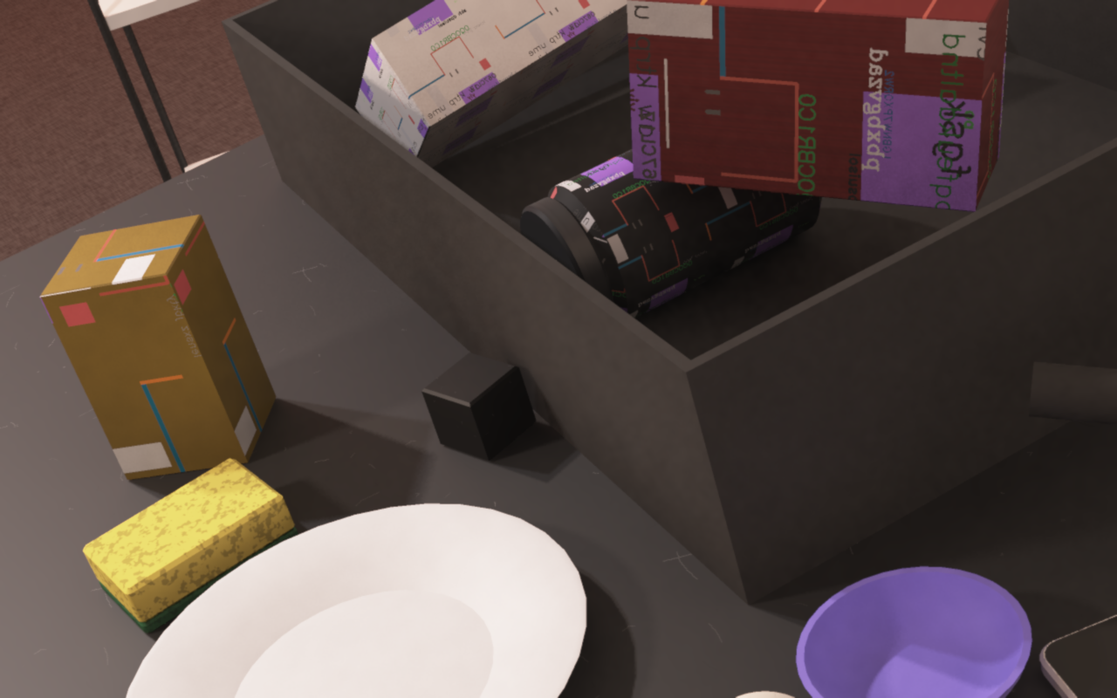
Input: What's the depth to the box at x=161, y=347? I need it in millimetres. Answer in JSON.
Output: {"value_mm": 929}
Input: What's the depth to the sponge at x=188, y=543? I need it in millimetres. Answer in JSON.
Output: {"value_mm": 868}
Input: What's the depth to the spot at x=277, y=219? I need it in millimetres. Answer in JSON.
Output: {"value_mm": 1208}
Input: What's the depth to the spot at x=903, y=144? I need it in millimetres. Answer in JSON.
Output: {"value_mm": 858}
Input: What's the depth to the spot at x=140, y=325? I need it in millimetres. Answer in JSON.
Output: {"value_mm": 923}
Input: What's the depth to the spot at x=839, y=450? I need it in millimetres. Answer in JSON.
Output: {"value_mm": 760}
